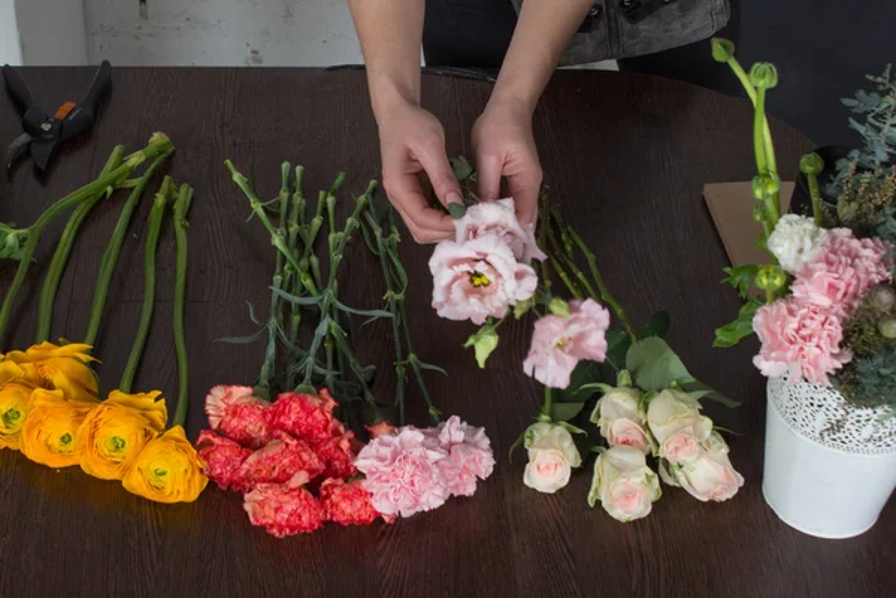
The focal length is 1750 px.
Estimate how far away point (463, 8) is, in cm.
210.7
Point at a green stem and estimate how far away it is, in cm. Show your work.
Position in the image: (178, 301)
Edges: (181, 423), (184, 184)
Span in the image = √((184 - 181)² + (423 - 184)²) = 239 px
Physical span ≈ 24.3 cm
Depth = focal length × physical span / span in the image = 1750 × 24.3 / 239 = 177.9 cm
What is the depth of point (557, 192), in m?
1.838
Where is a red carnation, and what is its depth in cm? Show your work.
Position in the image: (282, 462)
Edges: (241, 467), (318, 459)
Span in the image = √((318 - 241)² + (467 - 459)²) = 77 px
Physical span ≈ 6.5 cm
Depth = focal length × physical span / span in the image = 1750 × 6.5 / 77 = 147.7 cm
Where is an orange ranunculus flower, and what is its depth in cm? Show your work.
Position in the image: (120, 432)
Edges: (85, 471), (157, 392)
Span in the image = √((157 - 85)² + (471 - 392)²) = 107 px
Physical span ≈ 9.0 cm
Depth = focal length × physical span / span in the image = 1750 × 9.0 / 107 = 147.2 cm
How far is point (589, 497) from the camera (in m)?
1.502
